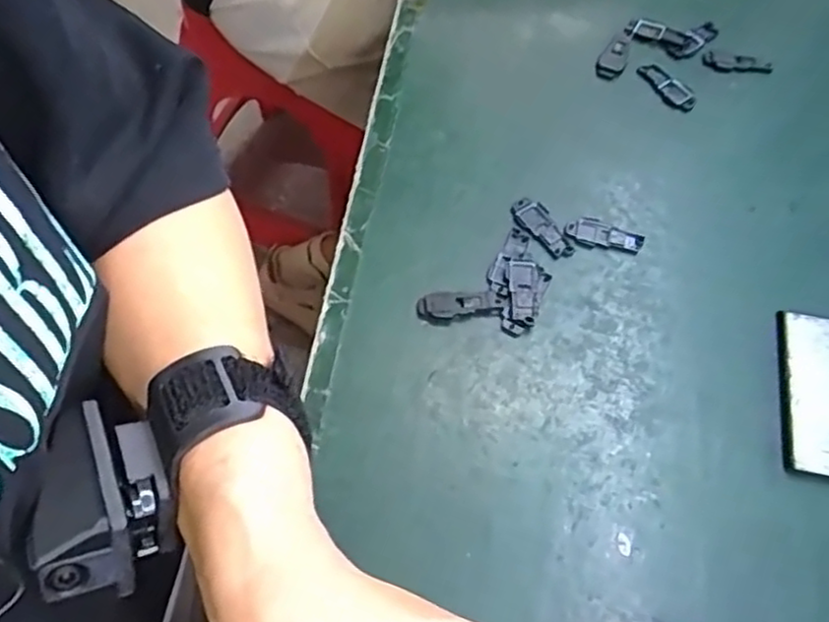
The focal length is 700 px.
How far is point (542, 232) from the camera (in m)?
0.362
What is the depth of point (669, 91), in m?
0.421
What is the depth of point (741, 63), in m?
0.430
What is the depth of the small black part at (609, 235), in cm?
36.4
